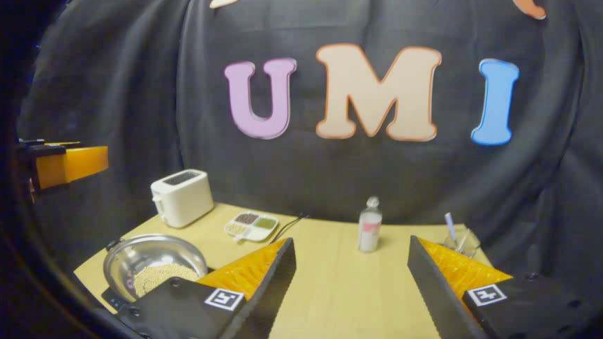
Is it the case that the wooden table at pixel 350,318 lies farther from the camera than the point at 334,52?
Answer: no
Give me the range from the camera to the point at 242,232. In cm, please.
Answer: 66.2
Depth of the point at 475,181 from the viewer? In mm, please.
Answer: 575
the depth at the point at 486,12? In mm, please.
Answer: 330
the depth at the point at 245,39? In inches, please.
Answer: 24.9
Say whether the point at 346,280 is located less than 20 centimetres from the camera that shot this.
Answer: no
